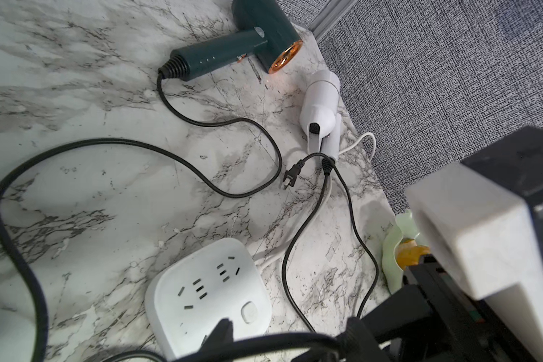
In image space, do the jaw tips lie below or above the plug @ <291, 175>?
Below.
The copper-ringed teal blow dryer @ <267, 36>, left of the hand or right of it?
Left.
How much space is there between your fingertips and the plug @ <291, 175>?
Approx. 27.0cm.
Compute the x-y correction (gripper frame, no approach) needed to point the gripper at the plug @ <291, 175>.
0.9cm right; 5.3cm down.
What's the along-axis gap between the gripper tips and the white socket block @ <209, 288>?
Approx. 9.0cm.
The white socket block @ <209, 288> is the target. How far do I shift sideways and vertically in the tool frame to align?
6.6cm left; 7.8cm down.
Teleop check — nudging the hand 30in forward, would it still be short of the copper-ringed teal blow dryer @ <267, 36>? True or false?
False.
